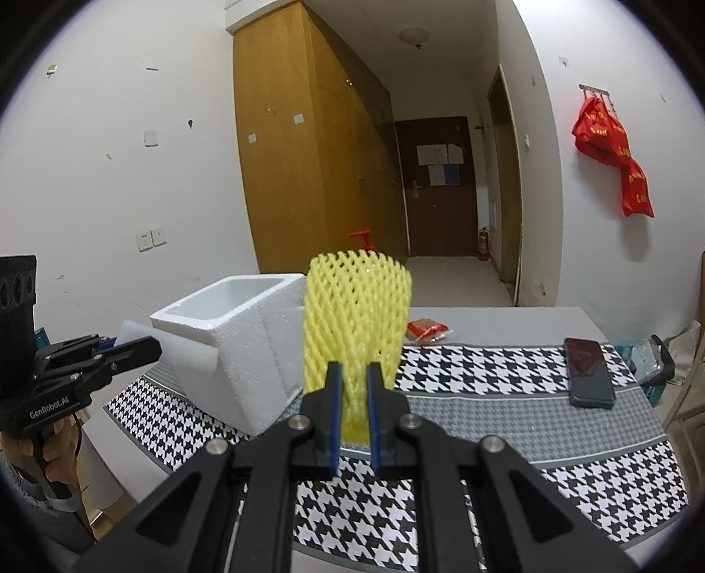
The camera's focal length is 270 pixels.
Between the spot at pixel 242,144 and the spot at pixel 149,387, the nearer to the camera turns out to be the spot at pixel 149,387.
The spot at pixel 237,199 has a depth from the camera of 155.5 cm.
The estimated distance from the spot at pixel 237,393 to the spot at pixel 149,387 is 32.4 cm.
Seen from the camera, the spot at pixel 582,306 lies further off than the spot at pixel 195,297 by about 67.2 cm.
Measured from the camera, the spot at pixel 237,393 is 26.9 cm away.
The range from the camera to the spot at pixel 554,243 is 110.4 cm.
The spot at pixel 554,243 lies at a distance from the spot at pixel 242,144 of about 196.8 cm.
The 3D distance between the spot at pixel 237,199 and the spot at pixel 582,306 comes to 213.9 cm.
